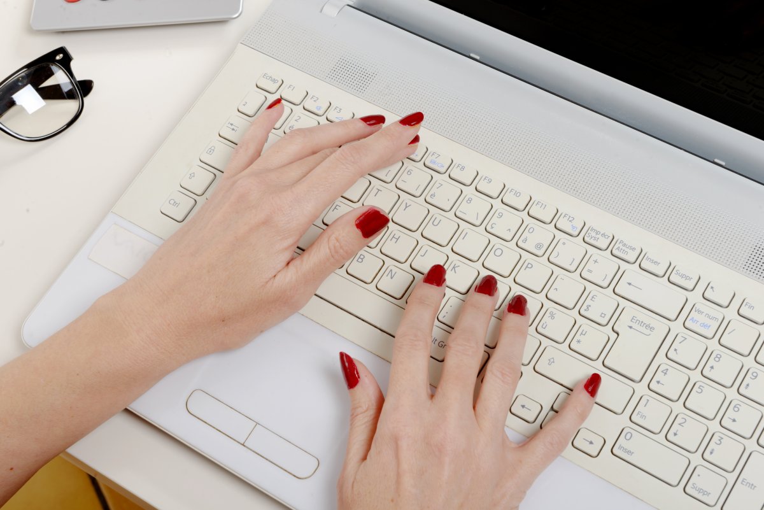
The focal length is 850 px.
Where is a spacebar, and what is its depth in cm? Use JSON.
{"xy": [361, 303], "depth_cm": 46.7}
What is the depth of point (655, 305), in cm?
45.7
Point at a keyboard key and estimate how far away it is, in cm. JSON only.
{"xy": [580, 372], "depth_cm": 44.6}
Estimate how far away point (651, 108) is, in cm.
49.0
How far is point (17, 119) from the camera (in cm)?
54.3
